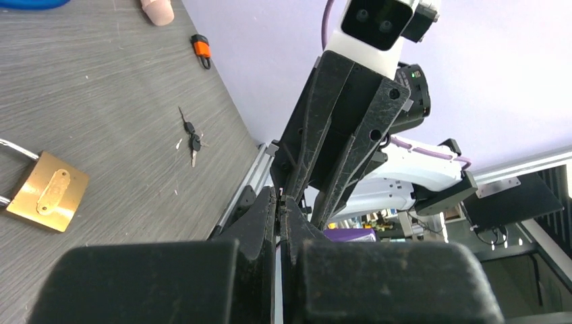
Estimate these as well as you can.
Question: Which is farther from the spot the photo was taken from, the point at (432,113) or the point at (405,97)?
Answer: The point at (432,113).

Question: whether the point at (325,98) is farther from the viewer than the point at (433,71)
Answer yes or no.
Answer: No.

Question: At what distance from the camera does the point at (92,46) appear? Round it.
Answer: 39 cm.

